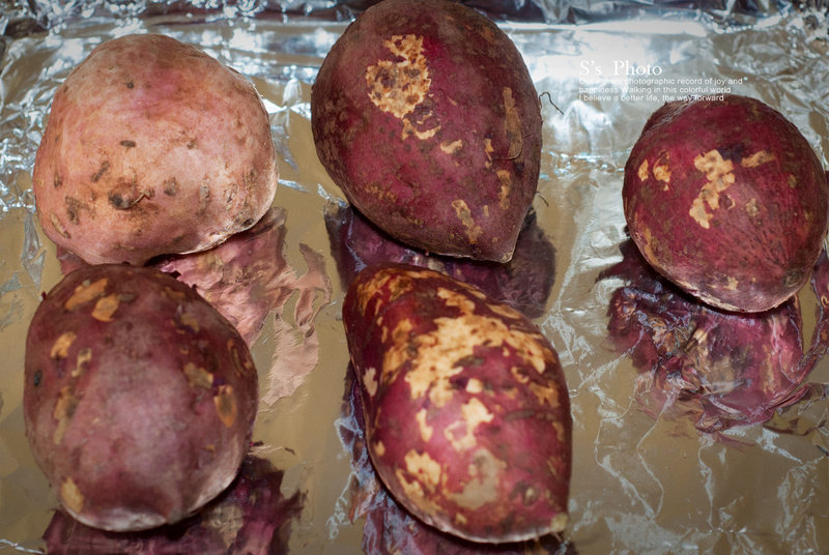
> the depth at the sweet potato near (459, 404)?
Estimated at 43.1 cm.
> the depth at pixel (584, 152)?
Estimated at 60.5 cm.
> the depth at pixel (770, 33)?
Estimated at 64.0 cm.
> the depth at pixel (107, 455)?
Estimated at 42.4 cm.
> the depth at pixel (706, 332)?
Estimated at 53.7 cm.
